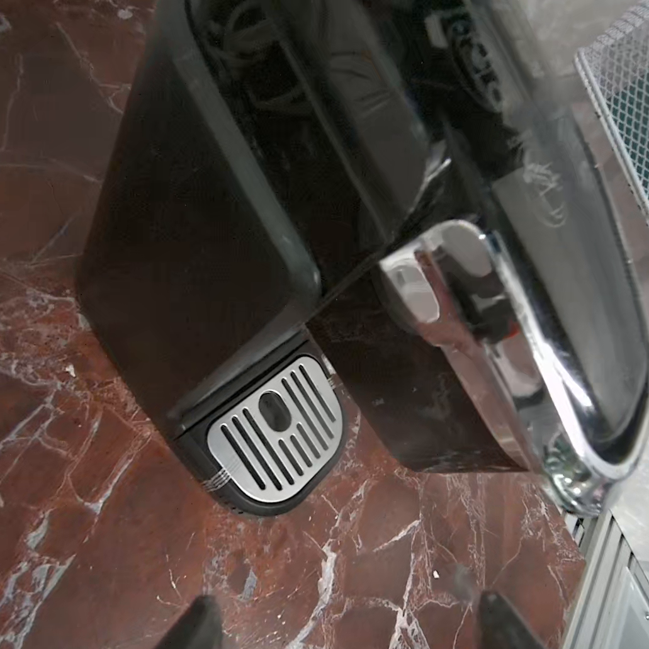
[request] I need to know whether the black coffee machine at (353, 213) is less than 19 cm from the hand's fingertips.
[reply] Yes.
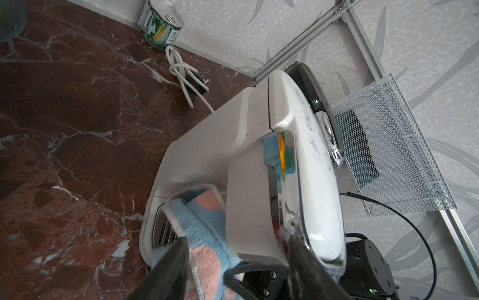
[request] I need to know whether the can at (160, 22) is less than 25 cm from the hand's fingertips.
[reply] No.
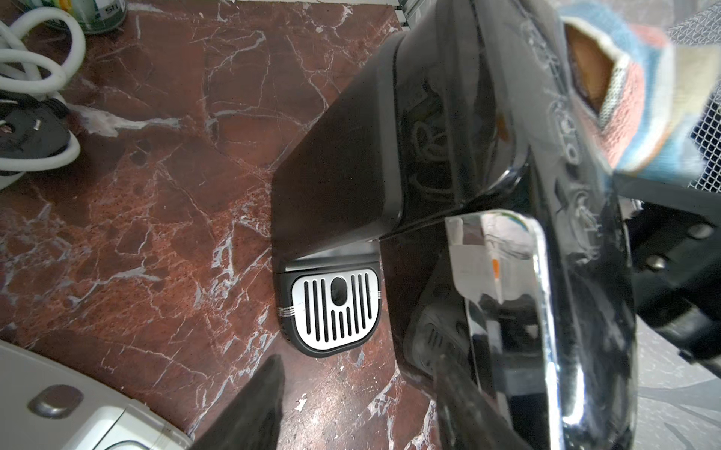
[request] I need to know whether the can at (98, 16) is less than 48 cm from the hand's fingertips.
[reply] Yes.
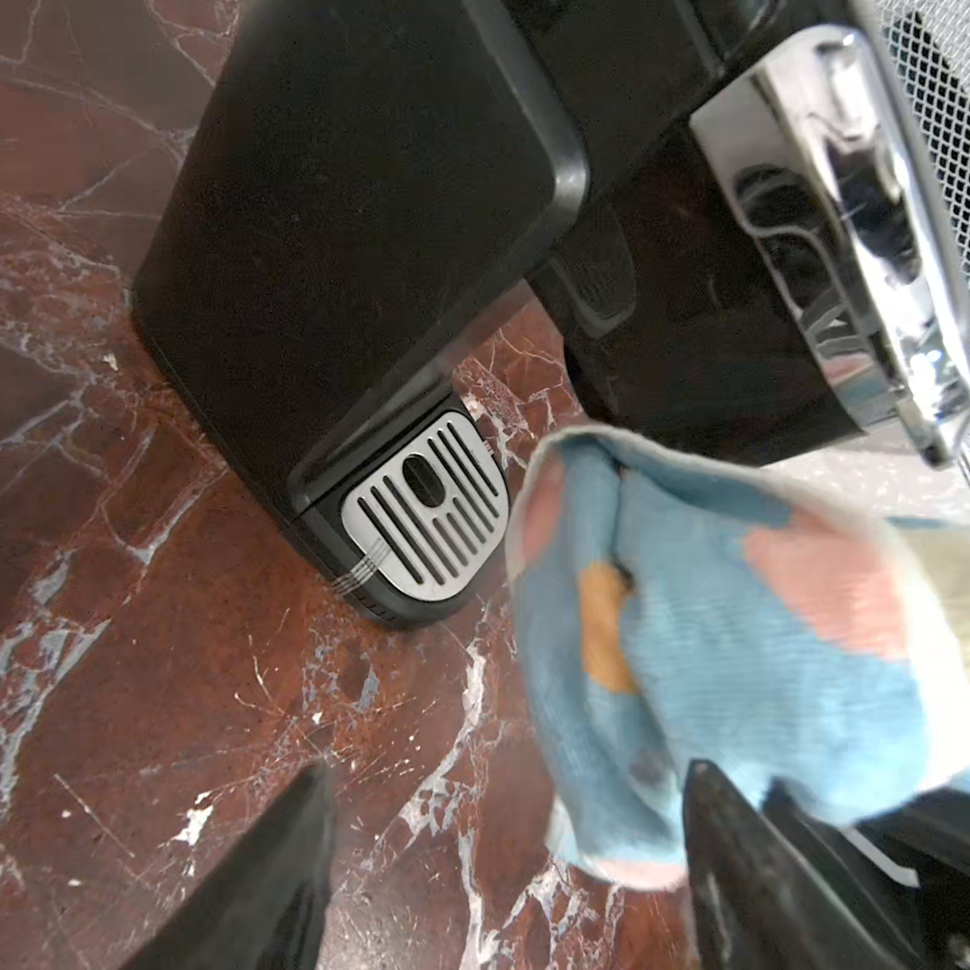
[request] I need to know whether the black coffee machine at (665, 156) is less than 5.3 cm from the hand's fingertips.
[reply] No.
